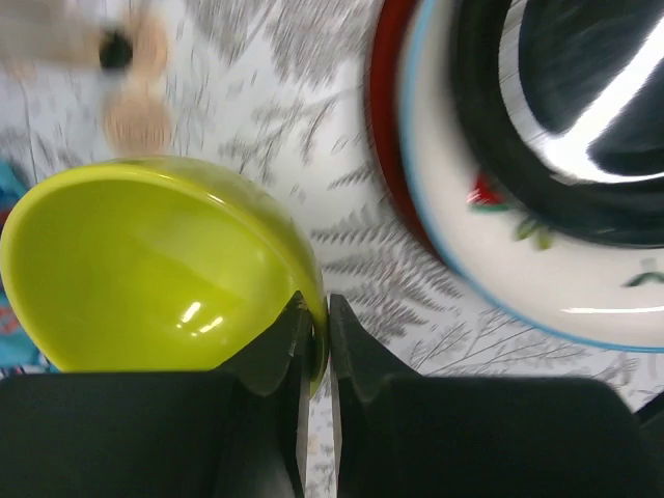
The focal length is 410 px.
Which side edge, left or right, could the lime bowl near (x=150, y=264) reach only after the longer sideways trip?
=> right
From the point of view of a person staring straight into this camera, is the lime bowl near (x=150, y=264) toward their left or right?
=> right
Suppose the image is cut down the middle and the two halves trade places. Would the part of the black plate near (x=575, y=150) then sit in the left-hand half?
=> yes
